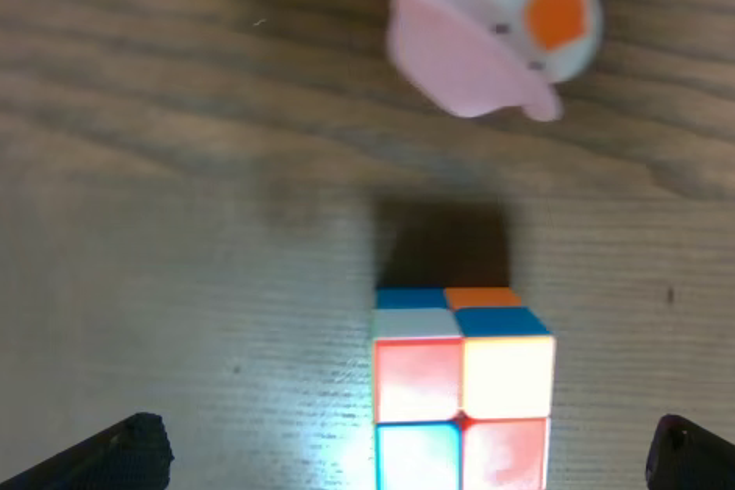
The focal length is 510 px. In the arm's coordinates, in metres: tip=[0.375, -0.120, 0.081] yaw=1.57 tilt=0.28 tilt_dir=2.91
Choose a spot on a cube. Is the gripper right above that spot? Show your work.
Cube: pixel (459, 394)
Spot straight below the gripper: (386, 361)
Offset right in the picture ~ 0.020 m
Offset up in the picture ~ -0.009 m
Picture right, in the arm's axes = (cos(yaw), sin(yaw)) = (cos(1.57), sin(1.57)) = (0.001, 1.000)
Picture up, in the arm's axes = (-sin(yaw), cos(yaw)) = (-1.000, 0.001)
Move = offset right * picture right + offset up * picture up = 0.020 * (0.001, 1.000) + (-0.009) * (-1.000, 0.001) = (0.009, 0.020) m
Target = tip + move = (0.375, -0.120) + (0.009, 0.020) = (0.384, -0.100) m
Distance to move = sqrt(0.009**2 + 0.020**2) = 0.022 m
Lined up (within 0.02 m)? 0.022 >= 0.02, so no
